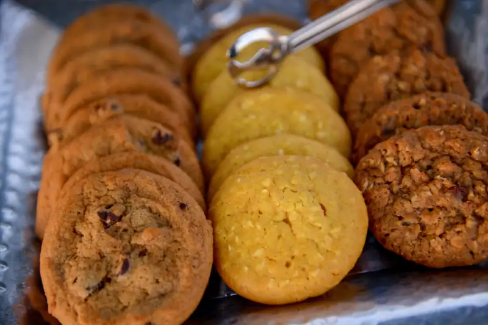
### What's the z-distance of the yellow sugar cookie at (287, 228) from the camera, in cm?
about 31.3 cm

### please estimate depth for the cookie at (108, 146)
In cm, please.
about 33.5 cm

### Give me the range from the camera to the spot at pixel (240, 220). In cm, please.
about 31.9 cm

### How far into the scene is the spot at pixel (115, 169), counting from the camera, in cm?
about 32.5 cm

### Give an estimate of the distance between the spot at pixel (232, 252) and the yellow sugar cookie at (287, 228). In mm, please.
about 27 mm

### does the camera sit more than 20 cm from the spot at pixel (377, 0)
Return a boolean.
true

